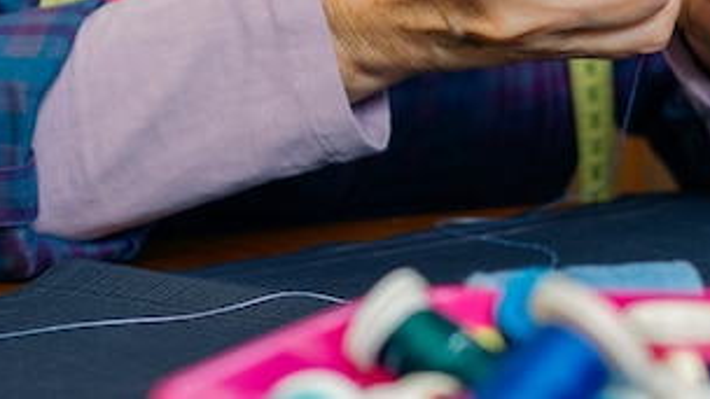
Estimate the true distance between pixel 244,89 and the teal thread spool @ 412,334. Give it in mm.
Around 363 mm.
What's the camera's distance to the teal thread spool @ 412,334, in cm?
Around 78.5 cm.
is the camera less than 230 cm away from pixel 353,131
Yes.
